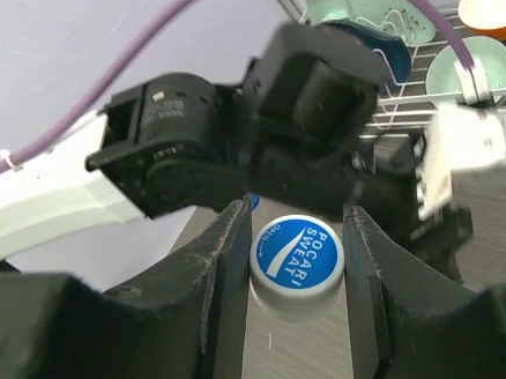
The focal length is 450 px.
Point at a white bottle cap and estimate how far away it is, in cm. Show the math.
Location: (297, 253)
Opposite edges: (296, 215), (296, 319)
Span in the image = 319 − 215 = 104 px
Real span ≈ 3.0 cm
Depth = focal length × real span ÷ span in the image = 450 × 3.0 ÷ 104 = 13.0 cm
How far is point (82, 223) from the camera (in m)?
0.28
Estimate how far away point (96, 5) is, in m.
0.75
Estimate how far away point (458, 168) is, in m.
0.26
